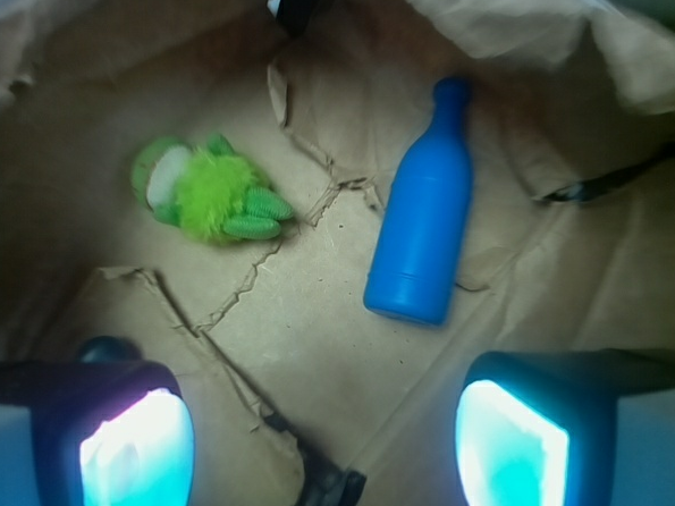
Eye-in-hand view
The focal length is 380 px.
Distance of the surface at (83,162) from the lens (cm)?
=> 16.2 cm.
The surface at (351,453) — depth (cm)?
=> 16.5 cm.
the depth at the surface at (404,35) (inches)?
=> 6.8 in.
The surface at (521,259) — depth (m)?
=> 0.166 m.
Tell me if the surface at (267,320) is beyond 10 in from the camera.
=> Nope.
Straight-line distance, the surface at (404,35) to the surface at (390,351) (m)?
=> 0.146 m.
